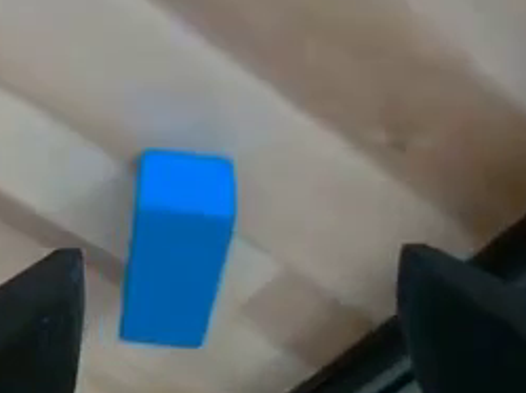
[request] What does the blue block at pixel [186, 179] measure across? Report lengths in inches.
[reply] 1.2 in
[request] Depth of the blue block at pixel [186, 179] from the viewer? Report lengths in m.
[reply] 0.216 m
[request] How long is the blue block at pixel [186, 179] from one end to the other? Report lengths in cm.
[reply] 6.8 cm
